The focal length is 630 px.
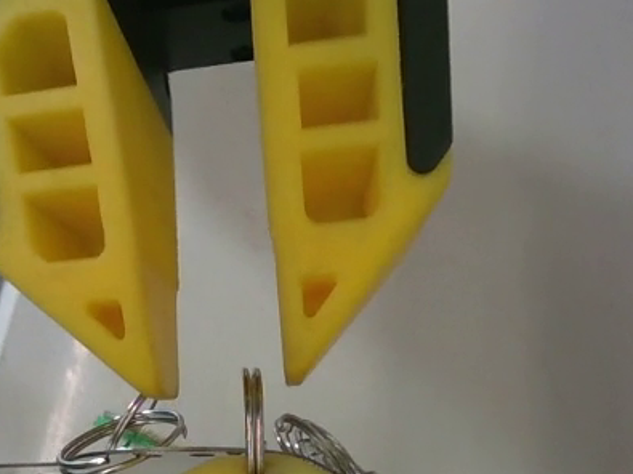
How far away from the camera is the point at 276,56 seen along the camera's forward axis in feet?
0.28

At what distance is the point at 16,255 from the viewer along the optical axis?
8.5cm

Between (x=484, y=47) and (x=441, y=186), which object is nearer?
(x=441, y=186)

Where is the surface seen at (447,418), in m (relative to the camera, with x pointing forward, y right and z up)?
(0.279, 0.057, -0.080)

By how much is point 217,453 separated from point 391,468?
75 mm

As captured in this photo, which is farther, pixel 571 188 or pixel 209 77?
pixel 209 77

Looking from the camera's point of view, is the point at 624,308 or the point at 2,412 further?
the point at 624,308

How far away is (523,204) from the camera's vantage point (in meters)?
0.33

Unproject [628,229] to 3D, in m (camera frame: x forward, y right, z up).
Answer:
(0.327, 0.152, 0.003)

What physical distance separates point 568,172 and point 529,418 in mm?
132

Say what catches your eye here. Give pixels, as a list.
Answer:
- silvery metal keyring (252, 418)

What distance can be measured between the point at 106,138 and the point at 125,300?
23 mm

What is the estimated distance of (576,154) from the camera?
346 millimetres

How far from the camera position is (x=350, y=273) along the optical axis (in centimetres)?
8.8

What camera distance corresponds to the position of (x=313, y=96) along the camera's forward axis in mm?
91

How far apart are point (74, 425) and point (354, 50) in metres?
0.24

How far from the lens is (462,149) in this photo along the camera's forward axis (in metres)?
0.34

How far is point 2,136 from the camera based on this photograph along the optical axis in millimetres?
84
